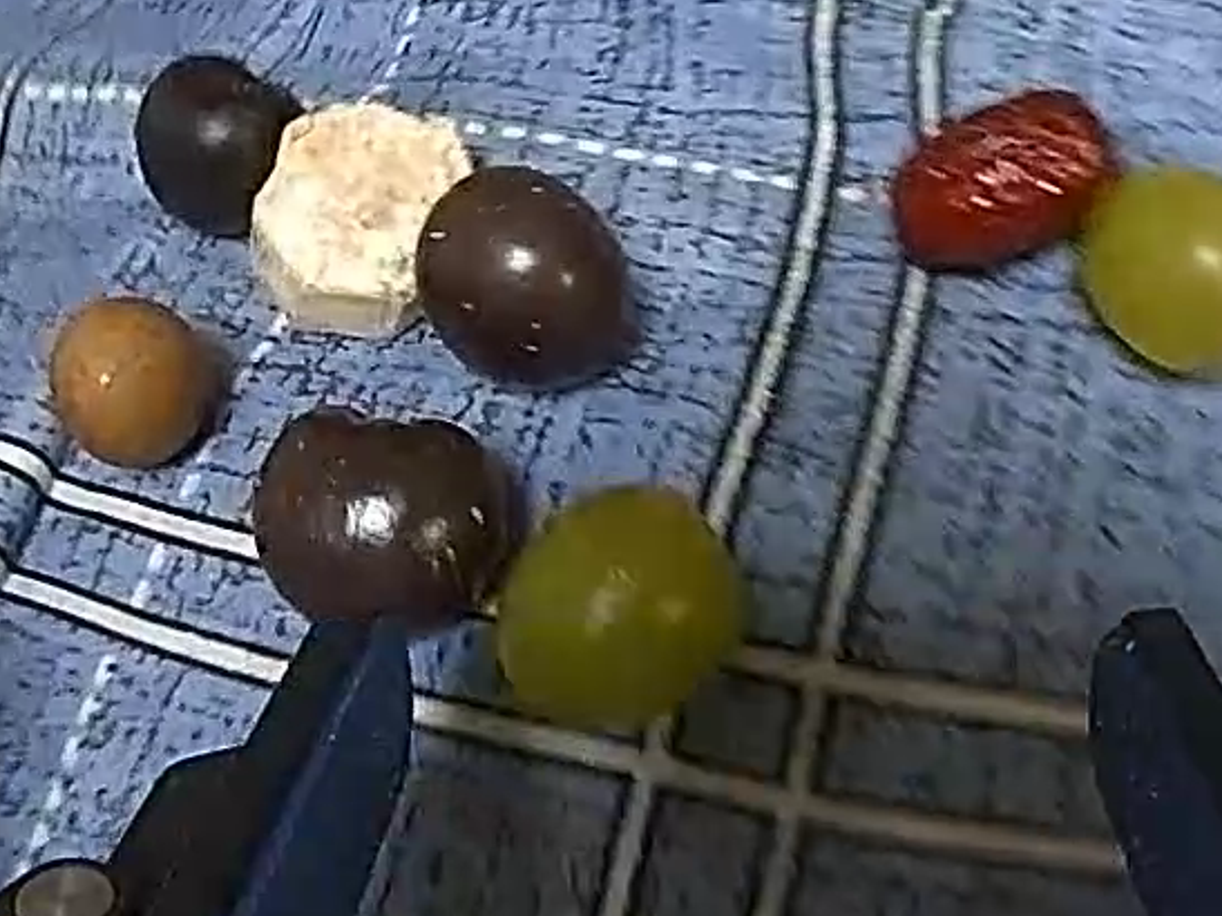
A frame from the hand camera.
Q: How wide does the green grape measure?
1) 6 cm
2) 1 cm
3) 3 cm
A: 3
Q: Can you tell how far the green grape is from the camera?
1) 13 cm
2) 3 cm
3) 5 cm
4) 8 cm
A: 1
